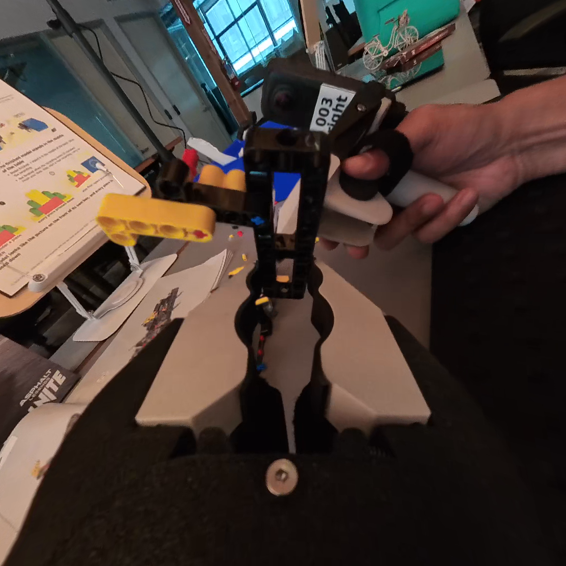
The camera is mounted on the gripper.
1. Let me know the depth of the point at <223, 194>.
about 8.6 cm
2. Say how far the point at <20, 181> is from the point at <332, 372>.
about 57.7 cm
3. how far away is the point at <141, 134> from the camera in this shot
about 423.2 cm
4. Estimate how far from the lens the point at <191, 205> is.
about 8.2 cm
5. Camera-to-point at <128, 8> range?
about 425.4 cm
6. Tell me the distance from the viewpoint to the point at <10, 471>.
about 29.5 cm
